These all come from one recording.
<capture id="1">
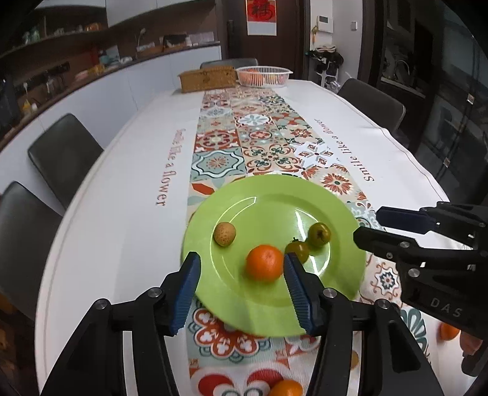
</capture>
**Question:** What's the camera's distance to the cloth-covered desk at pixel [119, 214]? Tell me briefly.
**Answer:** It's roughly 27.7 cm from the lens.

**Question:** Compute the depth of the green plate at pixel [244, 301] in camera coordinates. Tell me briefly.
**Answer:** Around 17.2 cm.

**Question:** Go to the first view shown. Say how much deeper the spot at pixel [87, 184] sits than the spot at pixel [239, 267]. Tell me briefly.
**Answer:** The spot at pixel [87, 184] is 14.1 cm farther back.

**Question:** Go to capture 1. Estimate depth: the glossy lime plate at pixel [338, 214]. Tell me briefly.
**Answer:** 23.7 cm or so.

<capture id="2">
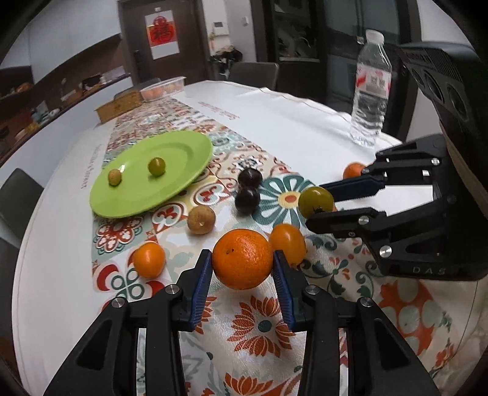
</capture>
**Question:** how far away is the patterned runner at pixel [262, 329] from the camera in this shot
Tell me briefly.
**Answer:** Approximately 11.9 cm.

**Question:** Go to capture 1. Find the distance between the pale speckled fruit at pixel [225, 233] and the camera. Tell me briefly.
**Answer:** Maybe 21.4 cm.

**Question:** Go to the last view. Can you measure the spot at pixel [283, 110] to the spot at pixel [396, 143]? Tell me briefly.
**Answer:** Around 29.1 cm.

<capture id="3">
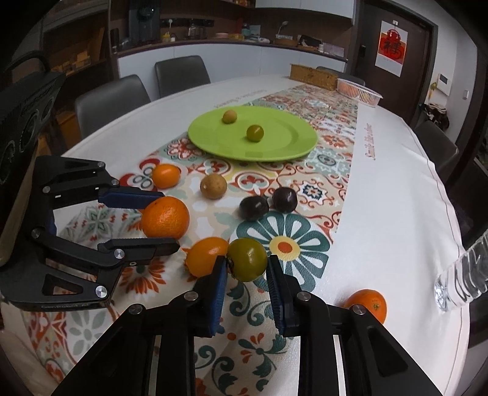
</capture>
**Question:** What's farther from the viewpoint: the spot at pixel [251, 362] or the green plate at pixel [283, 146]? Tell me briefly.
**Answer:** The green plate at pixel [283, 146] is farther.

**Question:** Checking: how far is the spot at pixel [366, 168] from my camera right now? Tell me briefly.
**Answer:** I'd estimate 27.8 cm.

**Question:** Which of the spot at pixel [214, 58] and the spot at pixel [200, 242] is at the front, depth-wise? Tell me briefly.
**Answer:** The spot at pixel [200, 242] is the nearer one.

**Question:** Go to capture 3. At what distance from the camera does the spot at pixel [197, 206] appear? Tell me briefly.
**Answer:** About 20.1 cm.

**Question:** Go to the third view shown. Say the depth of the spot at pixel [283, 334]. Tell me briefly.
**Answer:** Roughly 6.5 cm.

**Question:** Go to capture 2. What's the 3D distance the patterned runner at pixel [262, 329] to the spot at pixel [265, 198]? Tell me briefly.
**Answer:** It's about 14.0 cm.

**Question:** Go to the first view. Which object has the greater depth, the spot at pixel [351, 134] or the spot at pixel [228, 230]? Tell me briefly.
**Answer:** The spot at pixel [351, 134] is the farther one.

